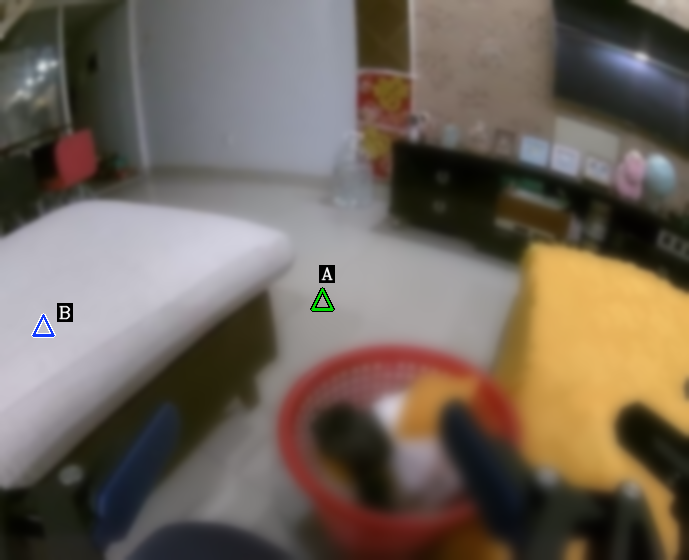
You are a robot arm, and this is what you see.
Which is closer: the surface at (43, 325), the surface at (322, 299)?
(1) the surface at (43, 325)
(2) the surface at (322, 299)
1
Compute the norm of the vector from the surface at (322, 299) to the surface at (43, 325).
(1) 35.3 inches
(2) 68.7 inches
1
